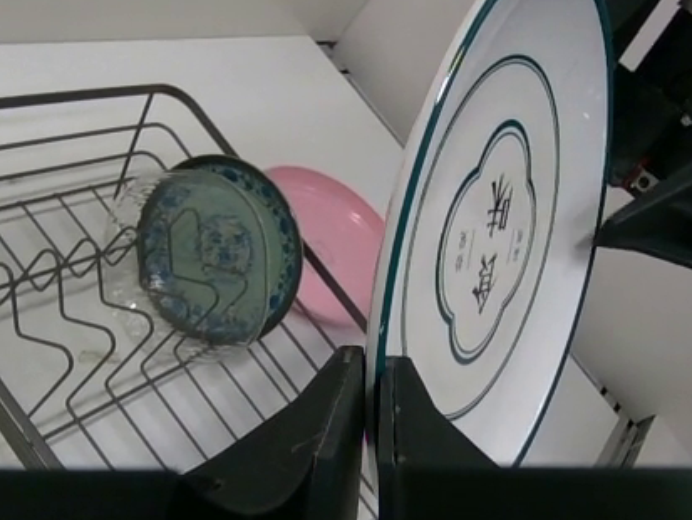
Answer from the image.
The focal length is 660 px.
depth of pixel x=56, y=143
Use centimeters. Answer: about 59.5 centimeters
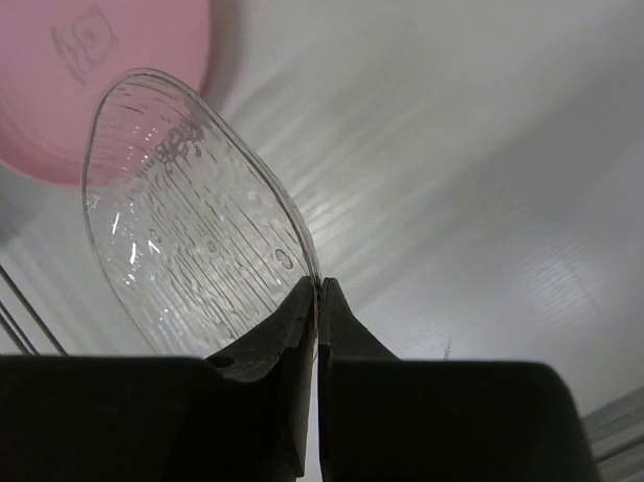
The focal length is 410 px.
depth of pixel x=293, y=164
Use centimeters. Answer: about 26.4 centimeters
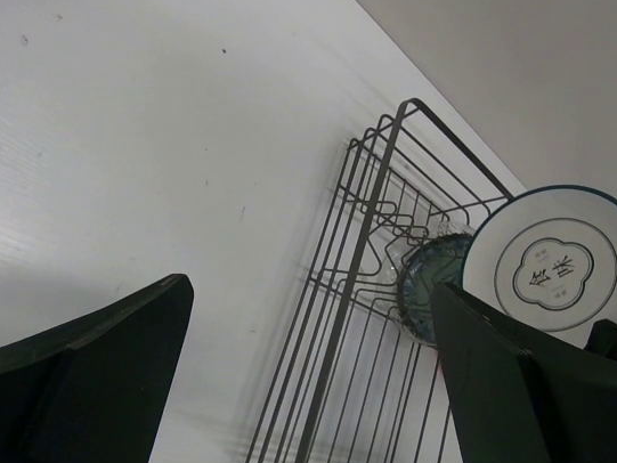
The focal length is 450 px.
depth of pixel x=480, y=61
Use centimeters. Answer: about 57.5 centimeters
